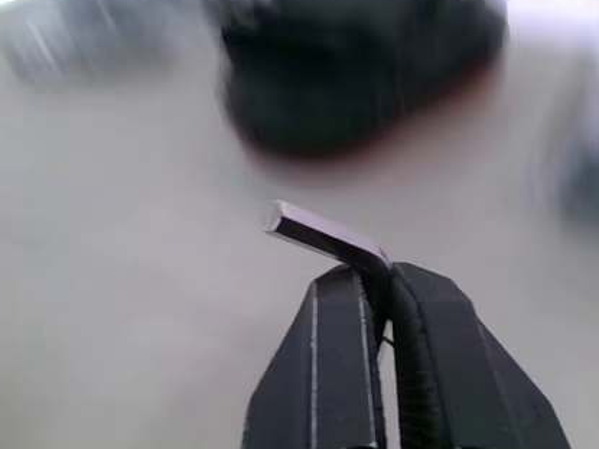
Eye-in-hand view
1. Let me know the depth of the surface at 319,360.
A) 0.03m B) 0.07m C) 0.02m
B)
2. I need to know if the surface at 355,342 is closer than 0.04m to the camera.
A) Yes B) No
B)
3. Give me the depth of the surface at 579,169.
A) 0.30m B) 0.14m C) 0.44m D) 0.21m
A)
